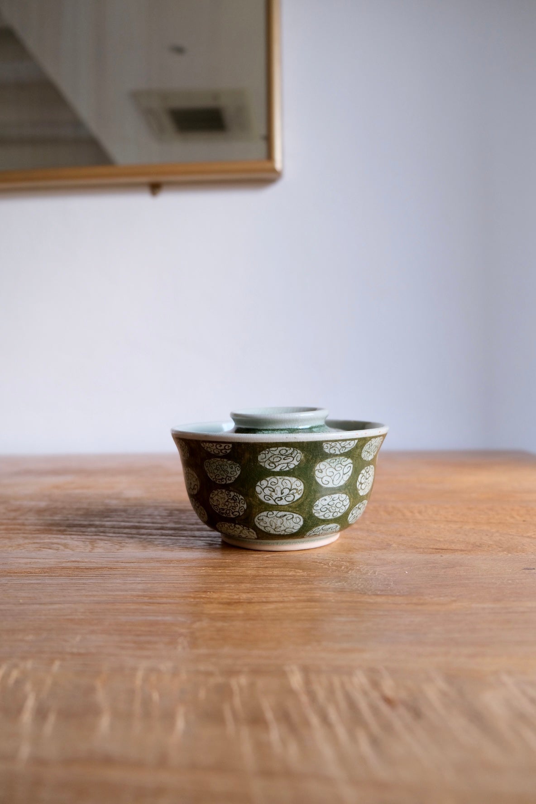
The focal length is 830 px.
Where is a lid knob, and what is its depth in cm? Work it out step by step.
Position in the image: (279, 418)
Endpoints: (232, 418), (325, 417)
Span in the image = √((325 - 232)² + (418 - 417)²) = 93 px
Physical span ≈ 5.1 cm
Distance = focal length · physical span / span in the image = 830 · 5.1 / 93 = 45.5 cm
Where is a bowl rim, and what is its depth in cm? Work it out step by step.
Position in the image: (279, 437)
Endpoints: (171, 433), (388, 428)
Span in the image = √((388 - 171)² + (433 - 428)²) = 217 px
Physical span ≈ 11.5 cm
Distance = focal length · physical span / span in the image = 830 · 11.5 / 217 = 44.0 cm
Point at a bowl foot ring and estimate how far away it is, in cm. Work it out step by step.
Position in the image: (281, 543)
Endpoints: (222, 540), (337, 538)
Span in the image = √((337 - 222)² + (540 - 538)²) = 115 px
Physical span ≈ 6.2 cm
Distance = focal length · physical span / span in the image = 830 · 6.2 / 115 = 44.7 cm
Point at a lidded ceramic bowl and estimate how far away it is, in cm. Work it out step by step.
Position in the image: (279, 475)
Endpoints: (184, 477), (374, 473)
Span in the image = √((374 - 184)² + (477 - 473)²) = 190 px
Physical span ≈ 9.9 cm
Distance = focal length · physical span / span in the image = 830 · 9.9 / 190 = 43.2 cm
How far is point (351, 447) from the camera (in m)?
0.44
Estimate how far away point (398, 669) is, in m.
0.32
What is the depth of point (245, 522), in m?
0.44
